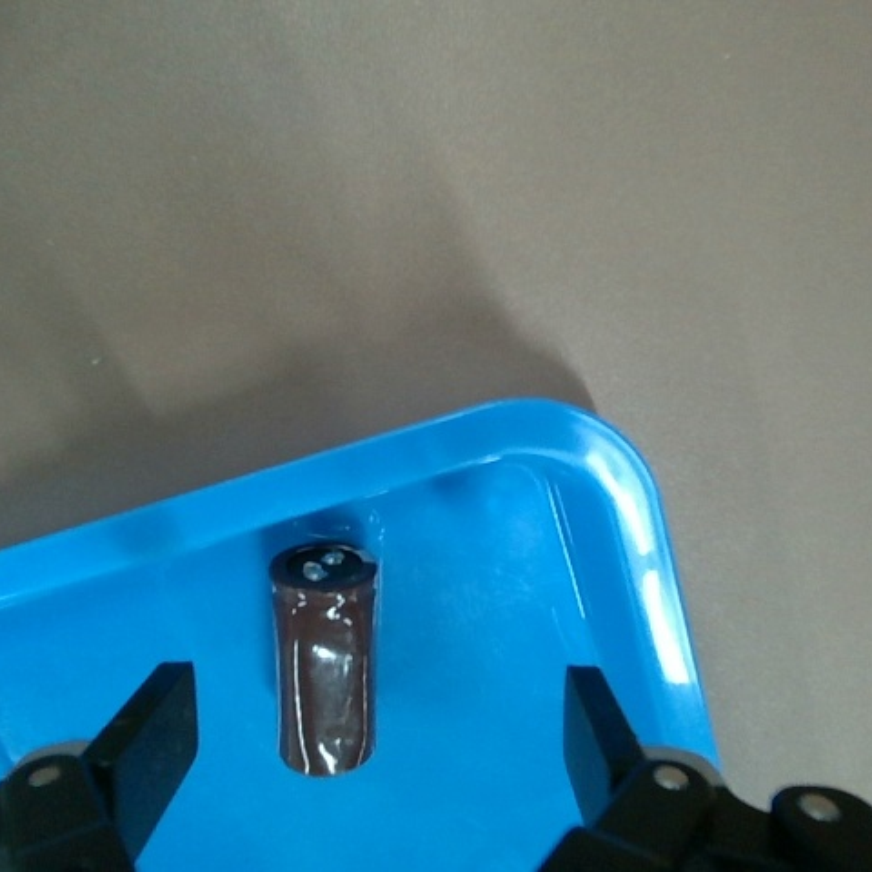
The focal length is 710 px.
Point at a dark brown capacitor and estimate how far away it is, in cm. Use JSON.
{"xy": [327, 663], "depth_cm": 18.9}
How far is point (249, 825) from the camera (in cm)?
24.1
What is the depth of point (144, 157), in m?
0.177
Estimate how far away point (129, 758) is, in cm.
11.9
